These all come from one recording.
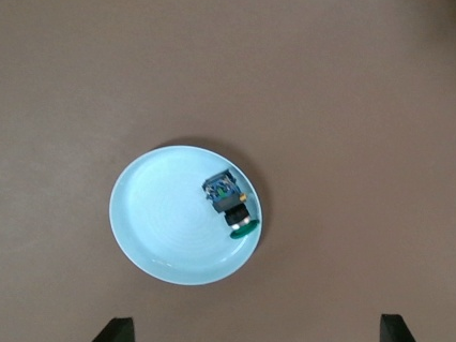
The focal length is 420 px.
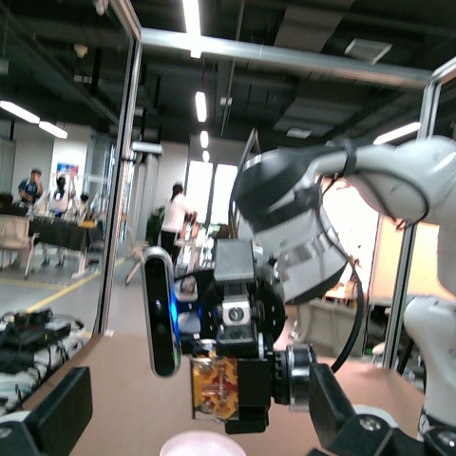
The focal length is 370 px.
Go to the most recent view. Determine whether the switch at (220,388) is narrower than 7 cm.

Yes.

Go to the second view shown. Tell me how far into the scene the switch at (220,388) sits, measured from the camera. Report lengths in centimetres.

I'd say 23.1 cm.

